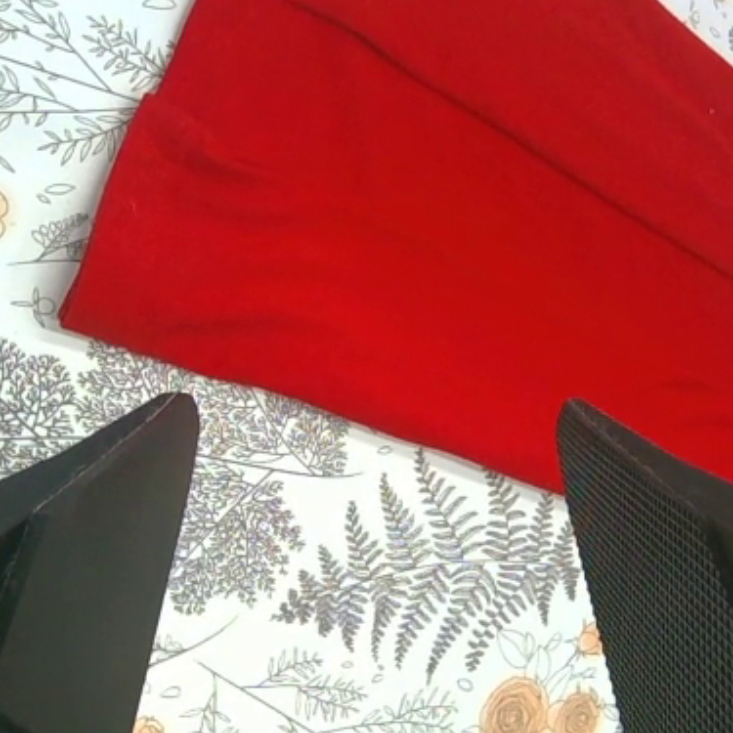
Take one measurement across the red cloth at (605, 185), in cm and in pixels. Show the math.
Real size ≈ 24.4 cm
Endpoints: (509, 474), (664, 12)
Size in the image = sqrt((664 - 509)^2 + (474 - 12)^2) = 487 px
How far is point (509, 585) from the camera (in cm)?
35.0
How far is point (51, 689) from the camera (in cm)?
8.7
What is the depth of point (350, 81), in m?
0.305
